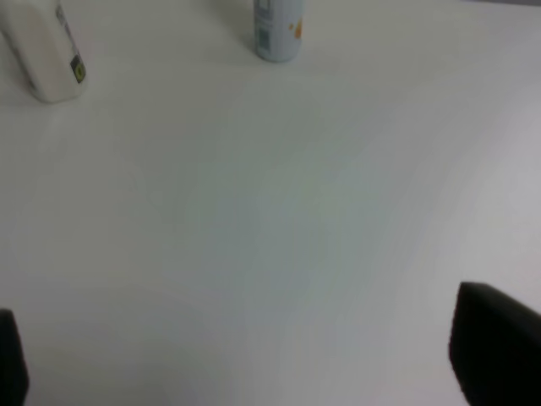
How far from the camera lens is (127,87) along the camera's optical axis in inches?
20.99

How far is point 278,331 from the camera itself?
0.39 m

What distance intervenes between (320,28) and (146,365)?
0.41 metres

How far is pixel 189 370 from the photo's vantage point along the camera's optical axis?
14.50 inches

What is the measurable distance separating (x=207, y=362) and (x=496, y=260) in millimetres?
241

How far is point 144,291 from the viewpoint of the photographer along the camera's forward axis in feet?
1.32

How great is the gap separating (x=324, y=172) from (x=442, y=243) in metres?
0.12

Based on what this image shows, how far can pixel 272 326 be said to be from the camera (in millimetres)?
387

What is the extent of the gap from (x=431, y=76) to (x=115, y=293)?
0.38 metres

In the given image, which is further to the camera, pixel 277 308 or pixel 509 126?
pixel 509 126

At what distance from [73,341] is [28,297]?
5.5 centimetres

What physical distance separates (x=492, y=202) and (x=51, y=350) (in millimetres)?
372

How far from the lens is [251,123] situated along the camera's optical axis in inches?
19.93

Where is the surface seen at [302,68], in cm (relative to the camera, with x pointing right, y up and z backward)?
(2.8, 15.4, -55.1)

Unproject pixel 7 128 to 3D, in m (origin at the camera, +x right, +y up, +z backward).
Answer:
(-0.256, 0.081, -0.500)

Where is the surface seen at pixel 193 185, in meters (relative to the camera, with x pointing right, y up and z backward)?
(-0.073, 0.025, -0.462)

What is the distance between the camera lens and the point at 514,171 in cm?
47.2

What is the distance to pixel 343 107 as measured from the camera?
1.700ft

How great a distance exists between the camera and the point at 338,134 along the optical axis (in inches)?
19.60

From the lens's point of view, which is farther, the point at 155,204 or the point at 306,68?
the point at 306,68
